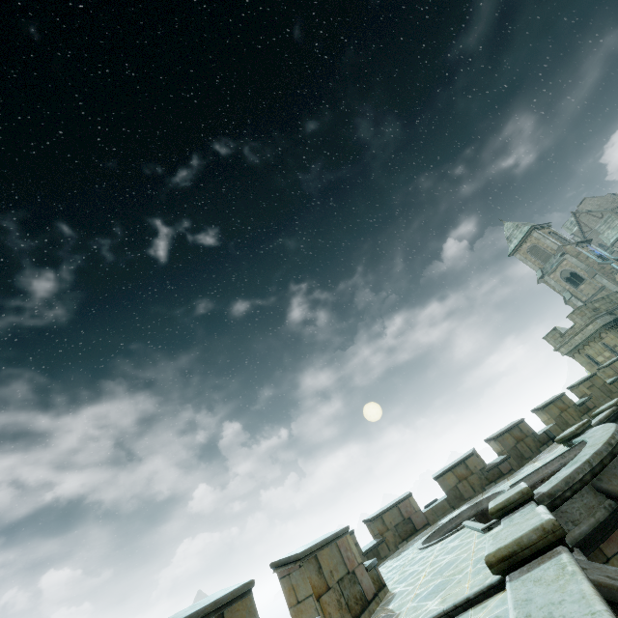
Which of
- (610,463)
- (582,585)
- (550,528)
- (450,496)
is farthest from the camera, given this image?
(450,496)

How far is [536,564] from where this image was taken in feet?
10.6

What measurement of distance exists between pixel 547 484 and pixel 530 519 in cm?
381

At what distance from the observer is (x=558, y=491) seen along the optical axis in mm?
6023

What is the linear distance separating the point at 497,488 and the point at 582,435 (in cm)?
381

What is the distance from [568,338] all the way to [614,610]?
97.4 ft

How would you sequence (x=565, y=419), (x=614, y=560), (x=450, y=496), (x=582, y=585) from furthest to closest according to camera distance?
(x=565, y=419), (x=450, y=496), (x=614, y=560), (x=582, y=585)

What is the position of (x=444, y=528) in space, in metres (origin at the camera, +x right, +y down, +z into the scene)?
(4.91, 7.95, 11.19)

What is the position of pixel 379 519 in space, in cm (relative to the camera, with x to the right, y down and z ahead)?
(304, 916, 1341)

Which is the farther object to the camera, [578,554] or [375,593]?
[375,593]

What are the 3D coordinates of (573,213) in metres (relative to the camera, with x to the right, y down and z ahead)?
(57.85, -20.84, 67.69)

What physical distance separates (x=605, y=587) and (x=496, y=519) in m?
3.33

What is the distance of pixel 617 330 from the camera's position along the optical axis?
79.3 ft

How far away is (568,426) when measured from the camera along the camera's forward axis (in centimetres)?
1521

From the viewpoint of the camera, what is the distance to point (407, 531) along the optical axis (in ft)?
43.9

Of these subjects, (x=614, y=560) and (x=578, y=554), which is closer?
(x=578, y=554)

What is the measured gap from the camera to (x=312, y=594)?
525cm

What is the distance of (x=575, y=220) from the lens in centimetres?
6750

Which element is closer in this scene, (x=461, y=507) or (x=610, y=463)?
(x=610, y=463)

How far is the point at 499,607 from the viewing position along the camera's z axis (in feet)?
10.8

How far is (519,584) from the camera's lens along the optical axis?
10.0 ft

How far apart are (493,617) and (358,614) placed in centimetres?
373

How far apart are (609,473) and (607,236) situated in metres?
80.0
